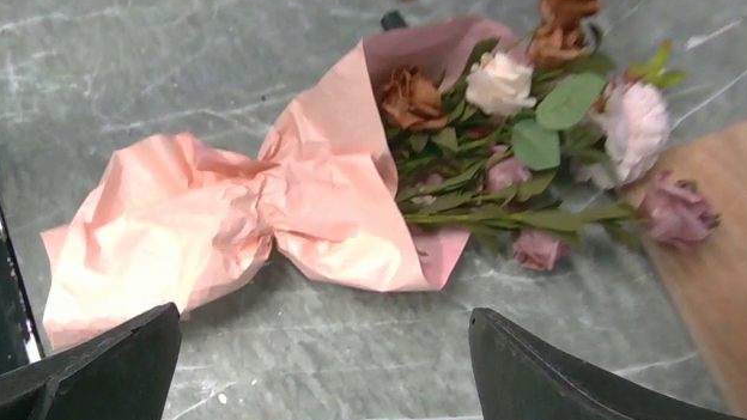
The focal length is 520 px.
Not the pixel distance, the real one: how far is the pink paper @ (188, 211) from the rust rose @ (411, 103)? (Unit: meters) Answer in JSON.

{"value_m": 0.183}

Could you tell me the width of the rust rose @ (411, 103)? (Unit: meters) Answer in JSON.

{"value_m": 0.041}

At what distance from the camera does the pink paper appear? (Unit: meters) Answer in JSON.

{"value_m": 0.396}

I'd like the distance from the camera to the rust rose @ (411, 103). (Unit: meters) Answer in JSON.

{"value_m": 0.365}

